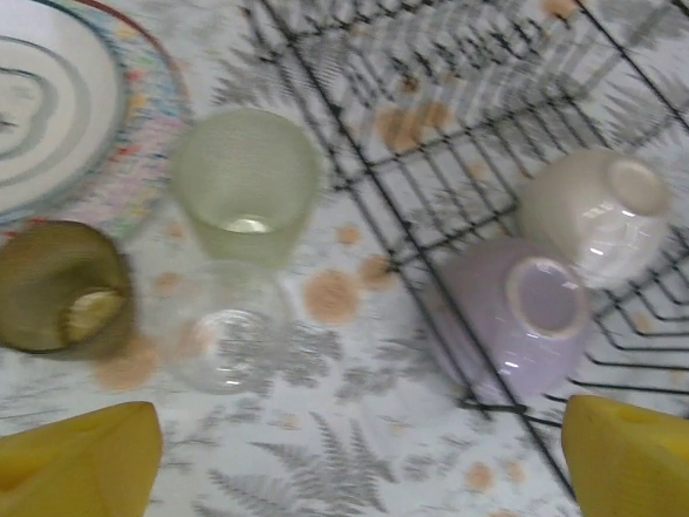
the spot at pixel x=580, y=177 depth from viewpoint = 328mm.
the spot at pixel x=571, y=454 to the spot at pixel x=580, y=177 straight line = 289mm.
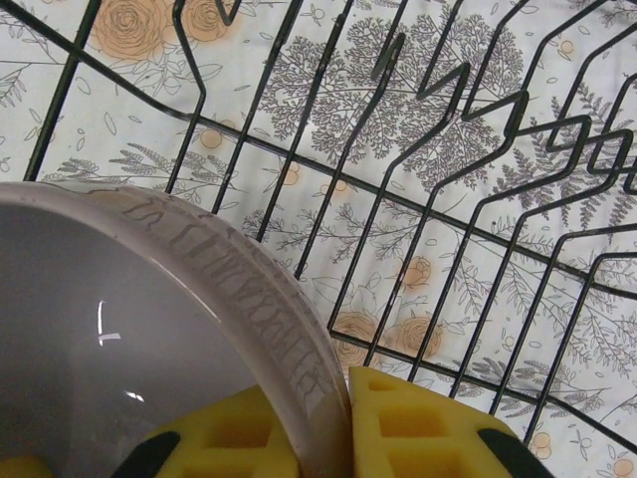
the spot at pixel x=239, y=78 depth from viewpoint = 218mm.
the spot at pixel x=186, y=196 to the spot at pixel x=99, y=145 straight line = 55mm.
